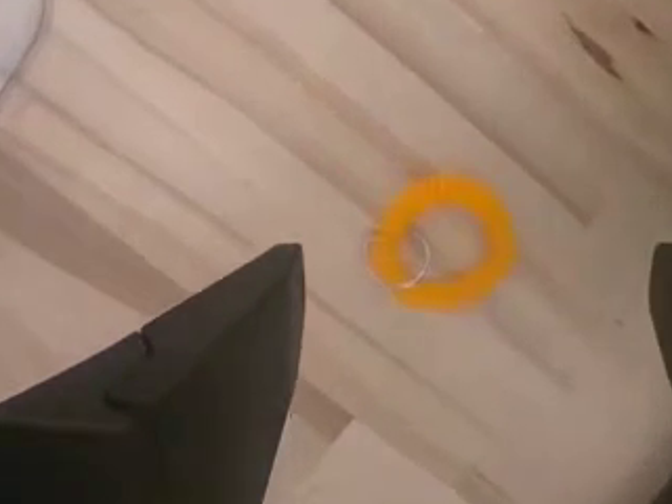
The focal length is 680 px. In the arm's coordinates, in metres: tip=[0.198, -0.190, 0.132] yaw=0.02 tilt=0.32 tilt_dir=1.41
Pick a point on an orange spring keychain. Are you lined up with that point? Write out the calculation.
Orange spring keychain: pixel (442, 242)
Going straight down, the gripper lands at: (422, 192)
Error right in the picture ≈ 0.008 m
Error up in the picture ≈ -0.019 m
Picture right, in the arm's axes = (cos(yaw), sin(yaw)) = (cos(0.02), sin(0.02)) = (1.000, 0.020)
Picture up, in the arm's axes = (-sin(yaw), cos(yaw)) = (-0.020, 1.000)
Move = error right · picture right + error up · picture up = 0.008 · (1.000, 0.020) + (-0.019) · (-0.020, 1.000) = (0.008, -0.019) m
Goal = tip + move = (0.198, -0.190) + (0.008, -0.019) = (0.206, -0.209) m
Length of the move = √(0.008² + (-0.019)²) = 0.021 m
Lined up (within 0.02 m)? 0.021 ≥ 0.02, so no
